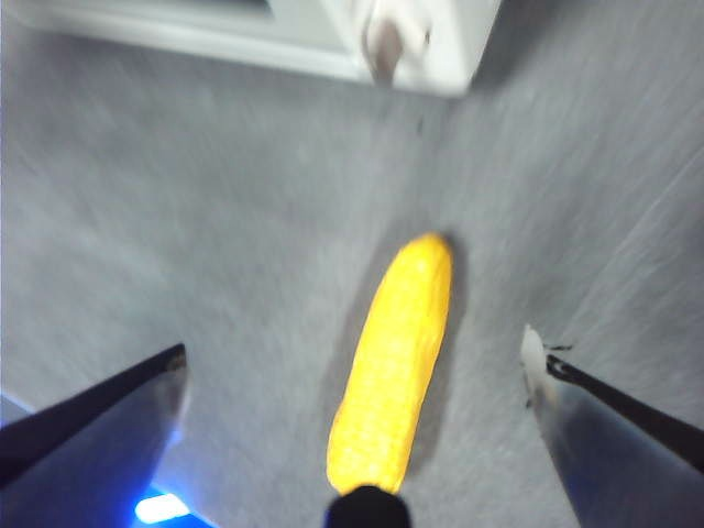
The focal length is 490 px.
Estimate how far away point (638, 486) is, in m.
0.065
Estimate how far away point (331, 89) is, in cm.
32.4
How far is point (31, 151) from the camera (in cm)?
38.5
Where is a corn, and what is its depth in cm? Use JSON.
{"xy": [396, 364], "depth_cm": 23.9}
